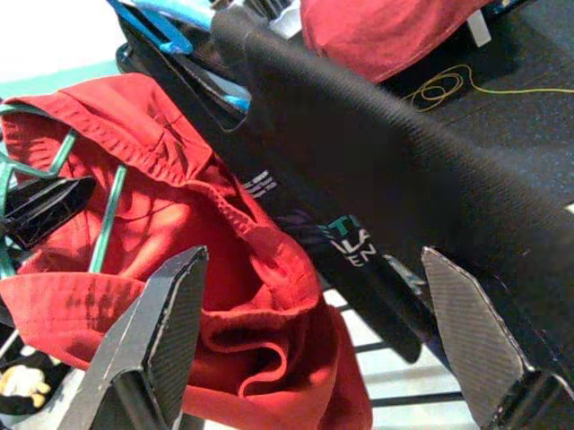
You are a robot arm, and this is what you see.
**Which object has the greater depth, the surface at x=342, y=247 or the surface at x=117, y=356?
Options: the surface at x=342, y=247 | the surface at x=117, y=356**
the surface at x=342, y=247

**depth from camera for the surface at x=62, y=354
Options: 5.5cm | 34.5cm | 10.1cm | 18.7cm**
18.7cm

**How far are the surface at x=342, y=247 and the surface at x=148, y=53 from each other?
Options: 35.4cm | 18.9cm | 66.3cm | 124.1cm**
18.9cm

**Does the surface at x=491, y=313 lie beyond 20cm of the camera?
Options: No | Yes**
No

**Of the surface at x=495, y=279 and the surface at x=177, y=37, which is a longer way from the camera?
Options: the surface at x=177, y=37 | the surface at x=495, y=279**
the surface at x=177, y=37

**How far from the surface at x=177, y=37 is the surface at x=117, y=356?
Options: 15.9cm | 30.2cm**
15.9cm

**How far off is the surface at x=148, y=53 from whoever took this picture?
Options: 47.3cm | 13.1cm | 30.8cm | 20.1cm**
20.1cm

